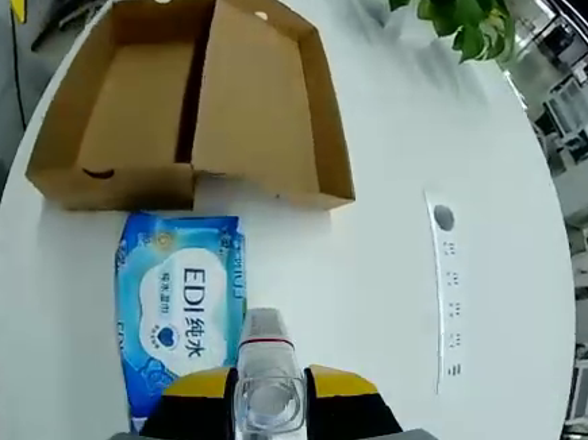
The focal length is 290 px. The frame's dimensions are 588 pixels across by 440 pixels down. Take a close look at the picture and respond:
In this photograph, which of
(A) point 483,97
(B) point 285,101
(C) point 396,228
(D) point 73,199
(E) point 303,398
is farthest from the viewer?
(A) point 483,97

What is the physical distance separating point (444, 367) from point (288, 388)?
1.028ft

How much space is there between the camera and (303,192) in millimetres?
249

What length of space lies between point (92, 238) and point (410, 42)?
27.55 inches

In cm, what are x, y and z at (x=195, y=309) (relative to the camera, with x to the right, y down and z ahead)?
(-8.0, 7.3, 21.3)

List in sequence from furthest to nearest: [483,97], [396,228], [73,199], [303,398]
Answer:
[483,97]
[396,228]
[73,199]
[303,398]

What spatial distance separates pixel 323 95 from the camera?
1.091 ft

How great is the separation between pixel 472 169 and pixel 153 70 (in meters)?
0.53

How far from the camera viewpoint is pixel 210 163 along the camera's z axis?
0.21 m

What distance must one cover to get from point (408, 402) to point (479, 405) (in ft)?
0.52

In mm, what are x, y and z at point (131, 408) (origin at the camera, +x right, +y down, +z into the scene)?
(-135, 158, 172)

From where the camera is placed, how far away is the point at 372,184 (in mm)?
350

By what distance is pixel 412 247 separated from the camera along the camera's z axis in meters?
0.34

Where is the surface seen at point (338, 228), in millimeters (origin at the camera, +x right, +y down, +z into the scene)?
(50, 9, 316)

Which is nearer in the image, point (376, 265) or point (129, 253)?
point (129, 253)

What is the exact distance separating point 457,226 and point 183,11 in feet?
1.64

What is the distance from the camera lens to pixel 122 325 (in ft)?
0.63

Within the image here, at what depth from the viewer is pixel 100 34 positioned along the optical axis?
24.6 cm

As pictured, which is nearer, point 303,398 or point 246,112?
point 303,398

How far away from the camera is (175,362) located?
19.6 centimetres

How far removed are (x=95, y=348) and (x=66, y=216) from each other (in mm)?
146

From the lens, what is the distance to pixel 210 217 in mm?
239
